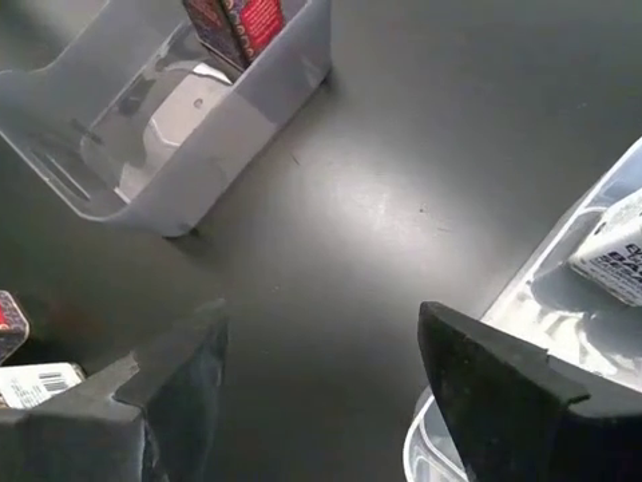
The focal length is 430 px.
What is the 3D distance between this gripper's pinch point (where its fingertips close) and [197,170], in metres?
0.174

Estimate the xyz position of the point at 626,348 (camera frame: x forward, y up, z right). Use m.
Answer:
(0.259, -0.061, 0.173)

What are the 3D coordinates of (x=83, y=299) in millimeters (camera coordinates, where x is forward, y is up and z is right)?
(314, -44, -180)

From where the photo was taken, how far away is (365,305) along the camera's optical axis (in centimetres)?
28.7

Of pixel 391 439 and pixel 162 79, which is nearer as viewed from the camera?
pixel 391 439

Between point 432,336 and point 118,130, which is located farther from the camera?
point 118,130

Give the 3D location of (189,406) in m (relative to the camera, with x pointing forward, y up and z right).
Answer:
(0.075, -0.029, -0.023)

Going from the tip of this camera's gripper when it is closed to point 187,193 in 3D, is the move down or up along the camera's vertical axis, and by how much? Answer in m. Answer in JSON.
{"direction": "up", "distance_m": 0.049}

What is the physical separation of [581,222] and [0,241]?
422 mm

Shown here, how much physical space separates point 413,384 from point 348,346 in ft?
0.152

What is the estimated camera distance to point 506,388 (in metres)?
0.073

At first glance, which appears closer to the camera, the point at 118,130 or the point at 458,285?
the point at 458,285

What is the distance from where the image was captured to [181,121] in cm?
33.0

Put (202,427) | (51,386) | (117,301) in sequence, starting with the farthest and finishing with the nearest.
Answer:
(117,301)
(51,386)
(202,427)

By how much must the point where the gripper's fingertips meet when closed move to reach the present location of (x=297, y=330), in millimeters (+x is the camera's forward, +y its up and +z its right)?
(179, -40, -18)

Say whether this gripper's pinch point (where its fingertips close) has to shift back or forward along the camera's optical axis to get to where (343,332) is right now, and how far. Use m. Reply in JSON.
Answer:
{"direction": "forward", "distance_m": 0.176}

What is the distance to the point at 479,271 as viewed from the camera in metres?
0.284

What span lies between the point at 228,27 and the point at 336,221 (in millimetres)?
144

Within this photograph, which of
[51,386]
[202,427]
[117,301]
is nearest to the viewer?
[202,427]

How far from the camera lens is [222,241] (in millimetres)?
309

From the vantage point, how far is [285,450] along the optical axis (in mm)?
275

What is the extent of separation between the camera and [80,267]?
32.1 centimetres

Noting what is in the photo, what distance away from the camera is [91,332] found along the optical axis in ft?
1.010

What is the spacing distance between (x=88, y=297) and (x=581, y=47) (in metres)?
0.393

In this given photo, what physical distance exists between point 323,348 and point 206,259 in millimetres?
104

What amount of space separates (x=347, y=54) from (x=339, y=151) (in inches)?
3.11

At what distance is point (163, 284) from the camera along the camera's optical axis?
1.013ft
